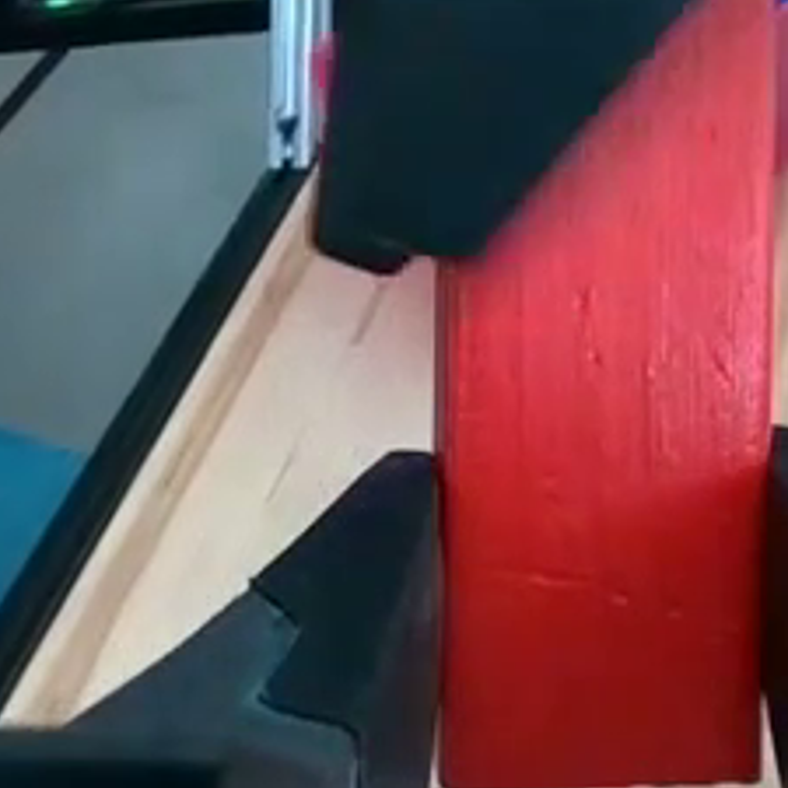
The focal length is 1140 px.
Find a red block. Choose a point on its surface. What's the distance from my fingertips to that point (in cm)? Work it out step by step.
Where the fingertips would meet: pixel (556, 495), depth ≈ 10.9 cm
Red block: pixel (607, 316), depth ≈ 9.6 cm
Forward = object depth − fingertip depth = 9.6 − 10.9 = -1.3 cm
Right of the fingertips ≈ 0.3 cm
Down from the fingertips ≈ -1.7 cm
Straight-line distance = √(forward² + right² + down²) = √((-1.3)² + 0.3² + (-1.7)²) = 2.2 cm
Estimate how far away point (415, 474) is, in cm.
9.7
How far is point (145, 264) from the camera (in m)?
1.808
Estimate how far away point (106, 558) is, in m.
0.348
